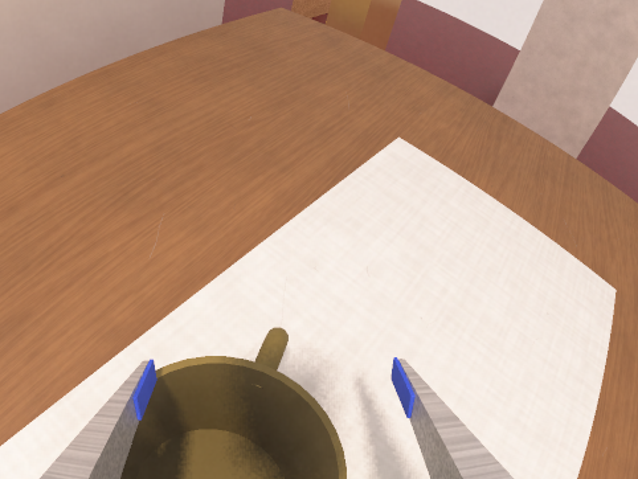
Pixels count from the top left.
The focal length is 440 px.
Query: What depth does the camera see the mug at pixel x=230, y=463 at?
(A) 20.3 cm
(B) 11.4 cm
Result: (A)
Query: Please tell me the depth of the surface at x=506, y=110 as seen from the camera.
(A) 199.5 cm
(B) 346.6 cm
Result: (A)
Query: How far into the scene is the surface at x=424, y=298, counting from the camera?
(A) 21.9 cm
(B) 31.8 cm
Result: (B)
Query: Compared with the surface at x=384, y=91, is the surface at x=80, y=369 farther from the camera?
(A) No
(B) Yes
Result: (A)
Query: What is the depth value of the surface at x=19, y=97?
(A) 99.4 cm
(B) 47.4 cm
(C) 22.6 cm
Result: (B)
